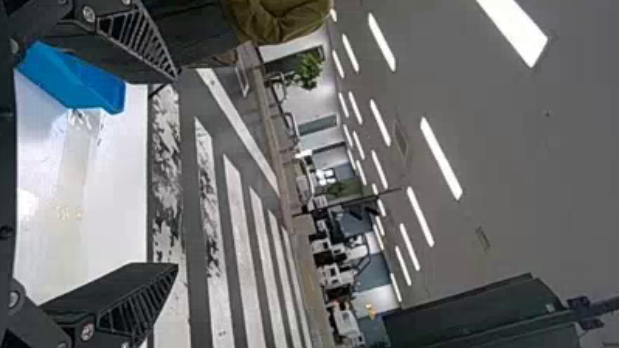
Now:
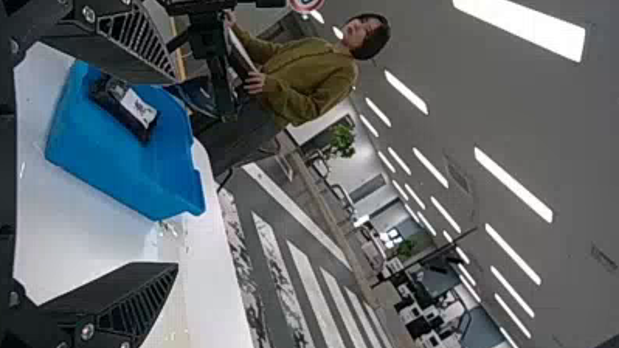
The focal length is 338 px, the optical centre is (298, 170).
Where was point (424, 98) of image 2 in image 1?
[395, 55]
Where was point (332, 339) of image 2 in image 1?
[242, 251]
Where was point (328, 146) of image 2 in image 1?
[291, 73]
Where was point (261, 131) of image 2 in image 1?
[220, 39]
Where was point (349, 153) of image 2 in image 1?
[311, 85]
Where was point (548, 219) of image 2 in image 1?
[456, 197]
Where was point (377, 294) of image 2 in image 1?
[296, 223]
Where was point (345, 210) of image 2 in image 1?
[290, 140]
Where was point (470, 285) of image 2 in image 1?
[380, 234]
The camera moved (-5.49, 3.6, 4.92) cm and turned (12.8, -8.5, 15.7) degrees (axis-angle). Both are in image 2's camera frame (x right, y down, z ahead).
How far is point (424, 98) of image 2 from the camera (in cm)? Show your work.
Match in image 1: (395, 55)
Lens distortion: small
Without the rotation = (395, 55) rotated by (-12.8, 8.5, -15.7) degrees = (419, 102)
Shift in x = 419 - 424 = -5 px, too small to triangulate
Depth by eye ~ 527.5 cm
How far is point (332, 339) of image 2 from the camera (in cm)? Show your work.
Match in image 1: (242, 251)
Lens distortion: small
Without the rotation = (242, 251) rotated by (-12.8, 8.5, -15.7) degrees = (326, 341)
Shift in x = 326 - 332 = -6 px, too small to triangulate
Depth by eye ~ 332.5 cm
